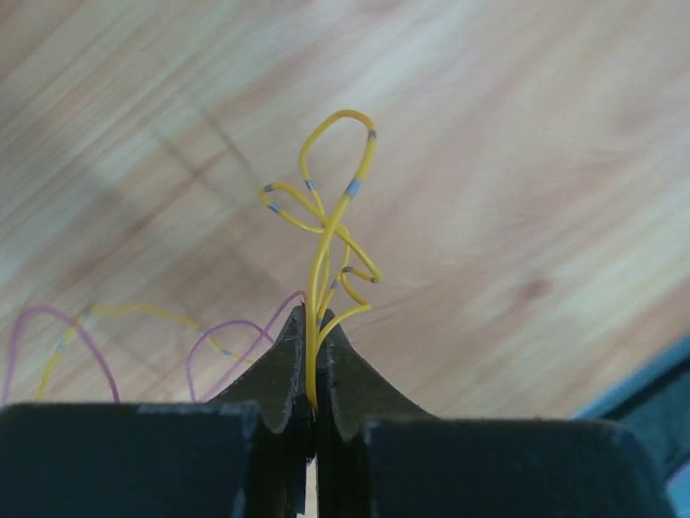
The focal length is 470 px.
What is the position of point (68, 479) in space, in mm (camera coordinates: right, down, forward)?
(-18, 15, 30)

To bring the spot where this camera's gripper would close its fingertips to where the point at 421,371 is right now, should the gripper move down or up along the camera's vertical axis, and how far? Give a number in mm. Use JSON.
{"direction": "down", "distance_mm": 33}

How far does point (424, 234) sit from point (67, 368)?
0.440ft

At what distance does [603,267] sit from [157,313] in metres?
0.197

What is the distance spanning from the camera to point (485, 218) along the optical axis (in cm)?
18.4

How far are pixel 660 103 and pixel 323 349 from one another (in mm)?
169

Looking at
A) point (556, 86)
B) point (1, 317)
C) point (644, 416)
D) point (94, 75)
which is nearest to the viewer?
point (94, 75)

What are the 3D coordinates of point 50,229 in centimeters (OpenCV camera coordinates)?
(-8.5, -0.9, 12.8)

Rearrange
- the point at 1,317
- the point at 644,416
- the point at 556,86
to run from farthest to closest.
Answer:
1. the point at 644,416
2. the point at 556,86
3. the point at 1,317

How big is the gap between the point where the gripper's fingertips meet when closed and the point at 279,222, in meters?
0.033

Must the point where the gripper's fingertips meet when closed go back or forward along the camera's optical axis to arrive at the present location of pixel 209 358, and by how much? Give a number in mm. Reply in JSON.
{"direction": "forward", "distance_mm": 21}

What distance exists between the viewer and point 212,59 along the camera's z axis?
12.2cm

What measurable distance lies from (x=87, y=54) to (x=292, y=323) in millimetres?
85

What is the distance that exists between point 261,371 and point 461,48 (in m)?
0.116

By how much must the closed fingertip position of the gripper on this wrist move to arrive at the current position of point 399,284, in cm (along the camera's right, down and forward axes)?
(3.1, -0.9, 3.6)

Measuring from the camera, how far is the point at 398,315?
19.3 centimetres

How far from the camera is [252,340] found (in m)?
0.173

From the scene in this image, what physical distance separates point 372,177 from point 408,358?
0.090 meters

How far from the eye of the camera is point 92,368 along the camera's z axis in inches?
6.09

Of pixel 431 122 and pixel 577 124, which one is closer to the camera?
pixel 431 122

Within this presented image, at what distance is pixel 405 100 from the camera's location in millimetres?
148

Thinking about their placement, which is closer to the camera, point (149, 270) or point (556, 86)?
point (149, 270)

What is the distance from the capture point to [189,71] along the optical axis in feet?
0.399

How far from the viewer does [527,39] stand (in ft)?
0.500

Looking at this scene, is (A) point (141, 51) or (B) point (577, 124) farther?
(B) point (577, 124)

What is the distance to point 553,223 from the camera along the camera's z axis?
19.8cm

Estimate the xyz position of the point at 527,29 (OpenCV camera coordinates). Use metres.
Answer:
(0.058, -0.073, 0.151)
